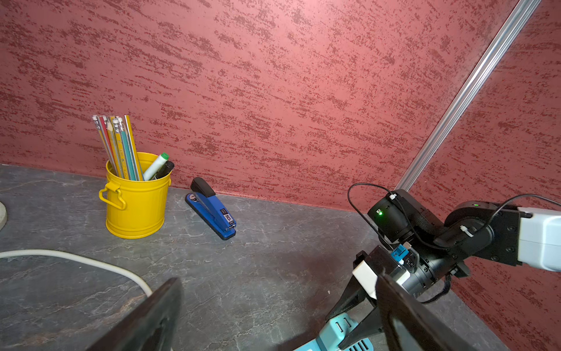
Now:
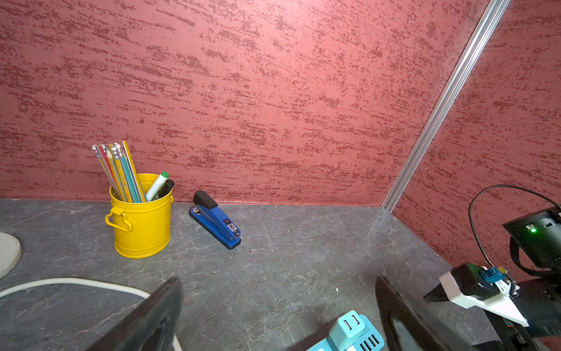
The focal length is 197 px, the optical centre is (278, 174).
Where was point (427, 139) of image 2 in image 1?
[429, 153]
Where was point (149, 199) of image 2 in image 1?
[146, 179]
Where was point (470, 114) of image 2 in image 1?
[474, 132]
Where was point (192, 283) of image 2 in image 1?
[183, 270]
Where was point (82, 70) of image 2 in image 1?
[89, 38]
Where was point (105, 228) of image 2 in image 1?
[97, 204]
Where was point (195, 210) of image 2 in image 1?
[191, 196]
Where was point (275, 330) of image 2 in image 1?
[265, 326]
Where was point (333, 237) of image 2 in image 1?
[328, 239]
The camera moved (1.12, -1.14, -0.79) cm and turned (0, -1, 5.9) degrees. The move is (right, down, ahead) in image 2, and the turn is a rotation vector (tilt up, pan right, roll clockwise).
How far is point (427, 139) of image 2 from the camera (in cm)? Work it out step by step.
Same point in image 1: (429, 153)
Lens distortion: small
Without the rotation = (429, 153) rotated by (0, 1, -5.9) degrees = (432, 137)
Parallax in x = 432 - 427 = 5 px, too small to triangulate
Depth: about 73.9 cm
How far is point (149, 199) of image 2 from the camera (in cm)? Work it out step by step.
Same point in image 1: (146, 179)
Lens distortion: small
Without the rotation = (146, 179) rotated by (0, 1, -5.9) degrees = (152, 192)
Parallax in y = 192 - 199 = -7 px, too small to triangulate
Depth: about 36.2 cm
